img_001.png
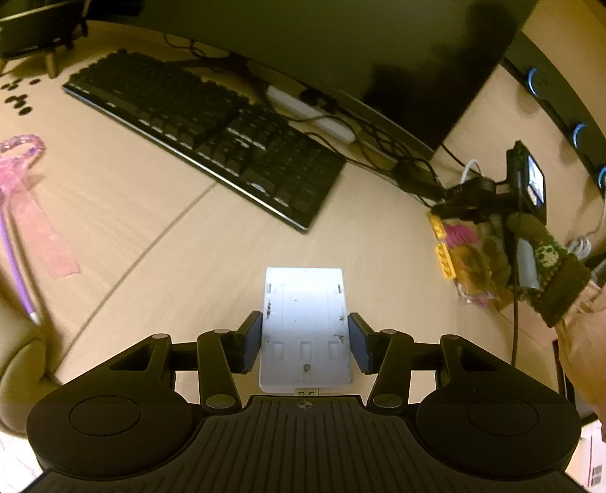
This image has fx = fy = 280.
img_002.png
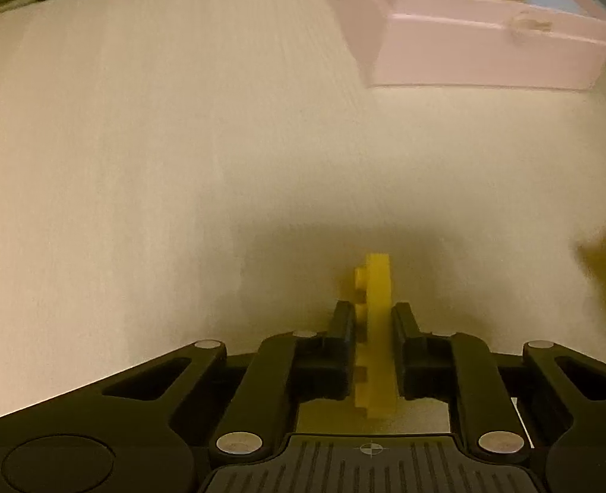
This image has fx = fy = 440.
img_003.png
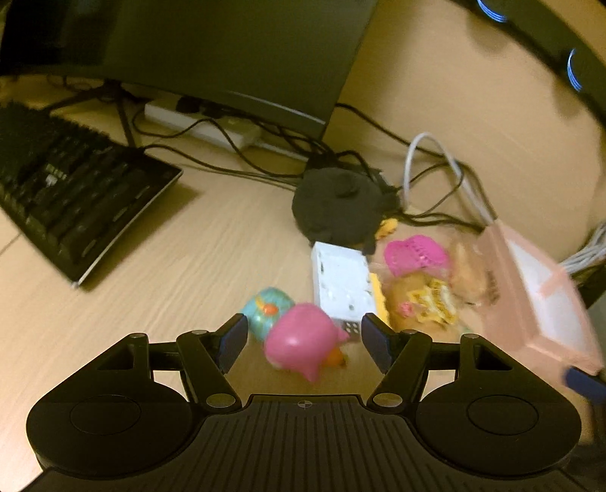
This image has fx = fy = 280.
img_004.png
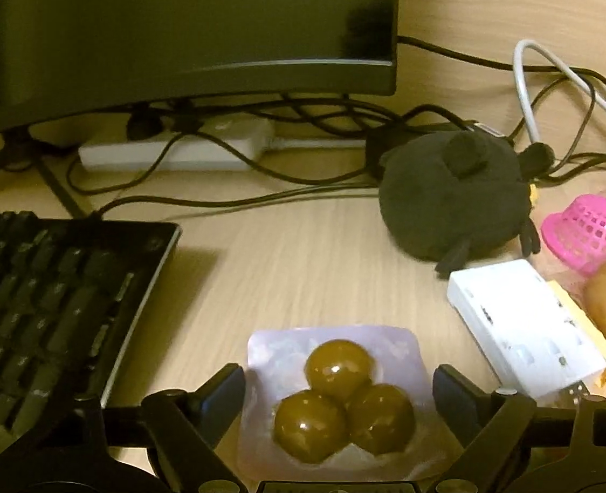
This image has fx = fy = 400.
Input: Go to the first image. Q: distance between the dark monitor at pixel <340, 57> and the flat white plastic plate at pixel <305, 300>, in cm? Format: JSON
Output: {"value_cm": 32.9}
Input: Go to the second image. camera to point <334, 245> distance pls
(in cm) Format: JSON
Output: {"value_cm": 19.5}
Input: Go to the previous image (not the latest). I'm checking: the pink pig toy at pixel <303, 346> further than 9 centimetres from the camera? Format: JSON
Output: {"value": true}
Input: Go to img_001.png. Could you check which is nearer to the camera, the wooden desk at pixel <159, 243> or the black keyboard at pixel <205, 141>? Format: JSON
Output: {"value": "wooden desk"}
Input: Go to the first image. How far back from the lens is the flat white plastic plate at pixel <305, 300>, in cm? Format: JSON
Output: {"value_cm": 15.0}
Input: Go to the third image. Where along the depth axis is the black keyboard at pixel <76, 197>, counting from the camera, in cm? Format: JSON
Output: {"value_cm": 16.8}
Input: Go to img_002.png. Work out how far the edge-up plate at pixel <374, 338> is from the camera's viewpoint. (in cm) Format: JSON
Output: {"value_cm": 13.6}
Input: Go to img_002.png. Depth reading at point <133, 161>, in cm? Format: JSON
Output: {"value_cm": 20.5}
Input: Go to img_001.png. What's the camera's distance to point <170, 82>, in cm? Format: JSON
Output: {"value_cm": 29.9}
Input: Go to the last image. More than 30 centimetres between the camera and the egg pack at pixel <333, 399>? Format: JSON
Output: {"value": false}
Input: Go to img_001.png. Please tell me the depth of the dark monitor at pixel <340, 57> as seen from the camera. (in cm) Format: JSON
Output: {"value_cm": 31.4}
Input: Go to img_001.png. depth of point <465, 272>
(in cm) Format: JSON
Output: {"value_cm": 36.2}
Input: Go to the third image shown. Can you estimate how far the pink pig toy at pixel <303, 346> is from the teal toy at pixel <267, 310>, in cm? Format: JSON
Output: {"value_cm": 3.3}
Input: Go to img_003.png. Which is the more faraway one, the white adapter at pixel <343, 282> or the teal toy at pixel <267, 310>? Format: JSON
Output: {"value": "white adapter"}
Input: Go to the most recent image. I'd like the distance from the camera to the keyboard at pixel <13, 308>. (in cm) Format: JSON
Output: {"value_cm": 15.2}
